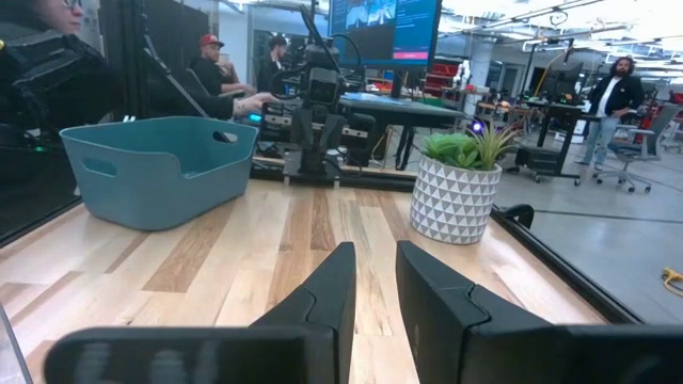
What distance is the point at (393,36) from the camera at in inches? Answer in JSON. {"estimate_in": 45}
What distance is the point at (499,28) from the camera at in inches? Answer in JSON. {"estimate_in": 192}
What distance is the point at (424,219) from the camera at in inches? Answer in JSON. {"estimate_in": 23}
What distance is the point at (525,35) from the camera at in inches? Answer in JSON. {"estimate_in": 193}
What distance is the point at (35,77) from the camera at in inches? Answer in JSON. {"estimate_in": 28}
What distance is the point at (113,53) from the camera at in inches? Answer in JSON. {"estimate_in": 26}
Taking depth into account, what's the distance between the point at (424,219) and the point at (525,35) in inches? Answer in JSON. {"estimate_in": 216}
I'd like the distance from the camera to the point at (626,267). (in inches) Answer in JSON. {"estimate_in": 102}
